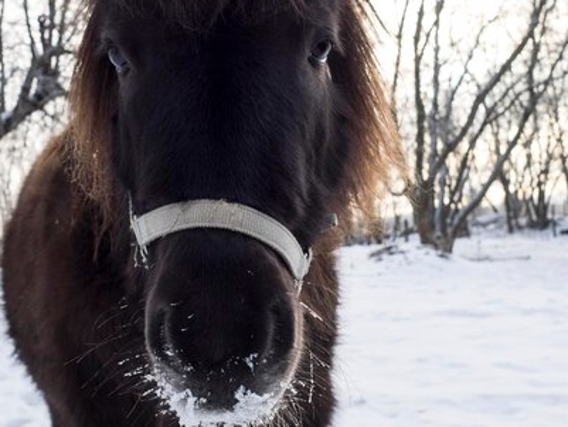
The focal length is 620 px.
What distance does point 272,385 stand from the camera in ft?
3.97

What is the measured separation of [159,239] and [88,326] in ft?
2.27

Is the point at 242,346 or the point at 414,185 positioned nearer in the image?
the point at 242,346

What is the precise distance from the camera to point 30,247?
260 centimetres

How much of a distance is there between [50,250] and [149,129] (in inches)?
36.8

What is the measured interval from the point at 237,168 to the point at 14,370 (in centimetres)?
648

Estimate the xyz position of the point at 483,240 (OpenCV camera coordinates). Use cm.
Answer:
(1194, 160, 3746)

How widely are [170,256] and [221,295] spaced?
168 mm

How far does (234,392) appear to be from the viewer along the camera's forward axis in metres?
1.16

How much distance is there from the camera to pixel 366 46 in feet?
6.61

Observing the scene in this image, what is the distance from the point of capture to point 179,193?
1.33 meters

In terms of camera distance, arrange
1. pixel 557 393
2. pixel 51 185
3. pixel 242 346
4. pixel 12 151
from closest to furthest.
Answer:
pixel 242 346, pixel 51 185, pixel 557 393, pixel 12 151

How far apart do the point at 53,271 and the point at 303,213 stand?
1.02m

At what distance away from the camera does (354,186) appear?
2032 mm

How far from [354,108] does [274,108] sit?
592 mm

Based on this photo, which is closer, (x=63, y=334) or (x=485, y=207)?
(x=63, y=334)

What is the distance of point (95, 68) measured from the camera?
190cm

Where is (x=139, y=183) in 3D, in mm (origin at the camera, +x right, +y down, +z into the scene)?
(-352, -73, 1503)

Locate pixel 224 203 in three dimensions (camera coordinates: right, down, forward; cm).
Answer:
(-12, -2, 128)

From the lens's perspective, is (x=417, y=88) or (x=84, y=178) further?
(x=417, y=88)

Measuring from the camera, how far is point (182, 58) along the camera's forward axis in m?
1.43

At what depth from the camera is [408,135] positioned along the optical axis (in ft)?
105

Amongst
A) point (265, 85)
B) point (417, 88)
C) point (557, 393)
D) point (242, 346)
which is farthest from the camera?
point (417, 88)
